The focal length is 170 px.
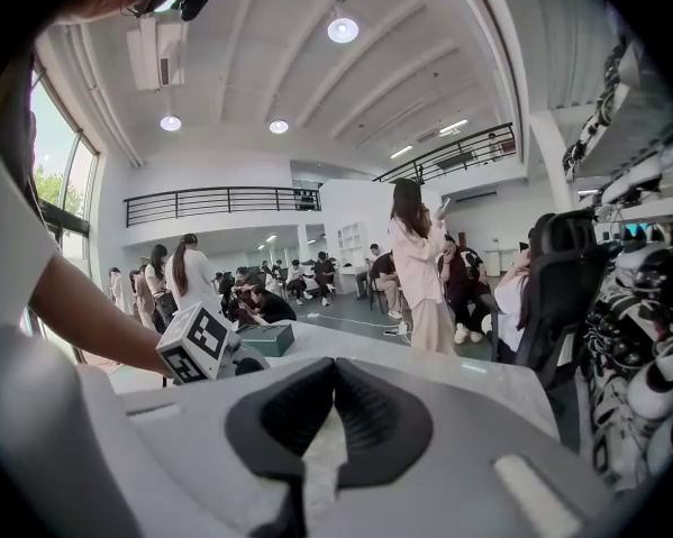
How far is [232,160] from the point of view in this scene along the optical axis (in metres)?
4.48

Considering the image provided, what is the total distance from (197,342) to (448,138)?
8.84 meters

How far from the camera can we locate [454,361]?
404 millimetres

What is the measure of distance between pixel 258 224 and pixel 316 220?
6.475 feet

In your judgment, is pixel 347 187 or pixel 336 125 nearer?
pixel 347 187

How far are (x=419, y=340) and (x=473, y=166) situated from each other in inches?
194.79

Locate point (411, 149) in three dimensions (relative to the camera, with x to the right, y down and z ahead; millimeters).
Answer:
(3466, -5509, 6582)

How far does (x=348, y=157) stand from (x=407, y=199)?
7.25 metres

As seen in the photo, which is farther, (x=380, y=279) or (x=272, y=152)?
(x=272, y=152)

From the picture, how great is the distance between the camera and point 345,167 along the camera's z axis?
265.87 inches

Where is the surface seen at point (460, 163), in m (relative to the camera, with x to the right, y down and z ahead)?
(3.442, -2.970, 3.708)

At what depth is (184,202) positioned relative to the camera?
3773 mm

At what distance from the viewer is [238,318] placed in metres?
1.71

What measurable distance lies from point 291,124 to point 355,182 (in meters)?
4.03

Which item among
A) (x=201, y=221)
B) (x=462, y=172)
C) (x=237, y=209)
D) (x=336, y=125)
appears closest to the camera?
(x=462, y=172)

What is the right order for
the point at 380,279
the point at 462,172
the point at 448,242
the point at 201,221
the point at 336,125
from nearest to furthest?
the point at 448,242
the point at 380,279
the point at 462,172
the point at 201,221
the point at 336,125

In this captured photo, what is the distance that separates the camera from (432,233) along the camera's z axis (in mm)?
987

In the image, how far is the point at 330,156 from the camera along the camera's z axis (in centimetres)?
629.0

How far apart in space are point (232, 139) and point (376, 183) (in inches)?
200.24

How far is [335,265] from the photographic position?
16.919 feet

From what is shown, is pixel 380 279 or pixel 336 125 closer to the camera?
pixel 380 279

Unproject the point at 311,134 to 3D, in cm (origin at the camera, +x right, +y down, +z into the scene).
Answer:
(-97.4, -544.1, 579.6)

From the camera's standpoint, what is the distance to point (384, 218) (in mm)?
3970
